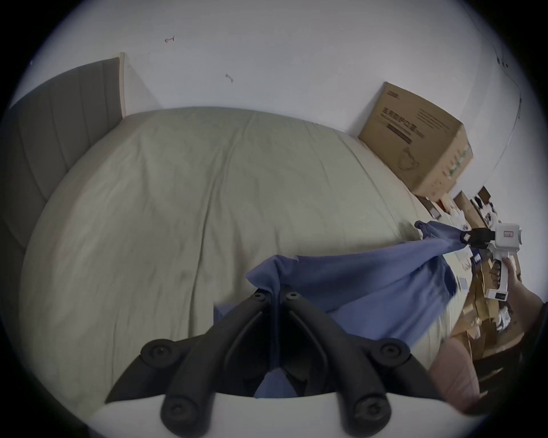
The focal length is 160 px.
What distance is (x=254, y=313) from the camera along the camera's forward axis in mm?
75

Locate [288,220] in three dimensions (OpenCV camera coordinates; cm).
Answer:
(2.6, 0.2, 29.3)

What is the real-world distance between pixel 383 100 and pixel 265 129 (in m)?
0.881

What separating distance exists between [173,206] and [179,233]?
62 millimetres

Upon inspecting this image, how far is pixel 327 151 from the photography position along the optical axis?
57.6 cm

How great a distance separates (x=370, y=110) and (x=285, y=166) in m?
0.978

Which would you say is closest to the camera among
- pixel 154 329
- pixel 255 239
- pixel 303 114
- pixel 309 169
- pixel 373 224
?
pixel 154 329

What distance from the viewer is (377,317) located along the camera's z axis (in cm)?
19.2

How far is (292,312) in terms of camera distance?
0.075 meters

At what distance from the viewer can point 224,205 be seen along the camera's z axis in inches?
10.99

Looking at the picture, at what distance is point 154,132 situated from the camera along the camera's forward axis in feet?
1.318

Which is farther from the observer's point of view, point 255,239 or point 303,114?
point 303,114

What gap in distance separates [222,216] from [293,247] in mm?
128

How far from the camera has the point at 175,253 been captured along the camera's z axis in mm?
202

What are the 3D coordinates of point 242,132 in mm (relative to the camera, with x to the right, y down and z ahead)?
(-109, -298, 497)

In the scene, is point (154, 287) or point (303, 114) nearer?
point (154, 287)

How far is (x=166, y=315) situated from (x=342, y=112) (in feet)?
3.928

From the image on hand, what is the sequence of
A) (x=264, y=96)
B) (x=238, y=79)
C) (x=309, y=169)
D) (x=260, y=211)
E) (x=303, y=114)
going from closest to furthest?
(x=260, y=211) → (x=309, y=169) → (x=238, y=79) → (x=264, y=96) → (x=303, y=114)

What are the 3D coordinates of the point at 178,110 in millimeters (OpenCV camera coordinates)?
(-458, -522, 572)

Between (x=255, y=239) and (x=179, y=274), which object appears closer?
(x=179, y=274)

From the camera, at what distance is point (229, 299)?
0.186 metres

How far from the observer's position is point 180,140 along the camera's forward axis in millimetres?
393

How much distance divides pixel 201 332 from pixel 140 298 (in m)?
0.095
